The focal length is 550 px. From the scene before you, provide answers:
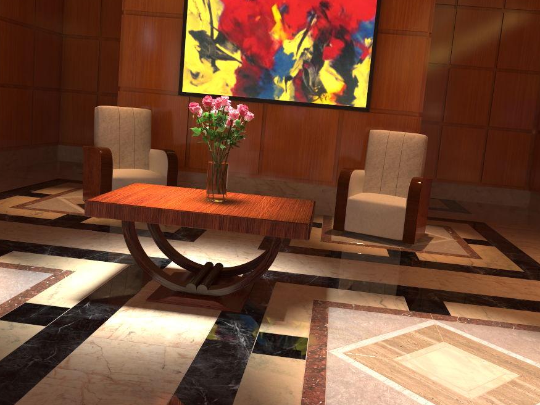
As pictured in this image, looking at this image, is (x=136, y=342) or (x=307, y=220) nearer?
(x=136, y=342)

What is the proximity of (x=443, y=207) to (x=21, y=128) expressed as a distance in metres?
5.65

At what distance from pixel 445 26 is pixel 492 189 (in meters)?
2.38

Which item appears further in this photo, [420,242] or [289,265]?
[420,242]

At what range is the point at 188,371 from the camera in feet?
7.40

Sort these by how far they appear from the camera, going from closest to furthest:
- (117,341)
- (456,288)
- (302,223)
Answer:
(117,341), (302,223), (456,288)

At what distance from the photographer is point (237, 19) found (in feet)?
18.1

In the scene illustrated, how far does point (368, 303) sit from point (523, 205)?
5425 millimetres

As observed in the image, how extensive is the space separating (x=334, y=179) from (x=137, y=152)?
2.03 meters

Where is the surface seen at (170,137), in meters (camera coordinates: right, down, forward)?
(-1.07, -0.70, 5.87)

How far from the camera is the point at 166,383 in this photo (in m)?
2.15

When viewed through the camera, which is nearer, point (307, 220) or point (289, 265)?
point (307, 220)

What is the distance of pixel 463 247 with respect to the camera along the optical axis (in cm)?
489

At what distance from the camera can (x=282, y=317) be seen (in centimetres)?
292

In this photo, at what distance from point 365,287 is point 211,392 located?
5.41ft

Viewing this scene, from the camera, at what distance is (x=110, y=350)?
7.82 feet

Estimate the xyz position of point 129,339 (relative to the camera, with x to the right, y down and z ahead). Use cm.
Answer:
(-63, 62, 251)

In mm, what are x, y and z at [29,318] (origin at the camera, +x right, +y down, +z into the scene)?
(-1139, 548, 2645)

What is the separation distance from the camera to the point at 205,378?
2.21 m

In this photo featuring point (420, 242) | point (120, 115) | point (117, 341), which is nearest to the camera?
point (117, 341)

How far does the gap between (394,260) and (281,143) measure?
79.5 inches

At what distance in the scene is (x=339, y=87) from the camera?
217 inches

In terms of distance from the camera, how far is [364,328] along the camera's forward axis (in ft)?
9.35
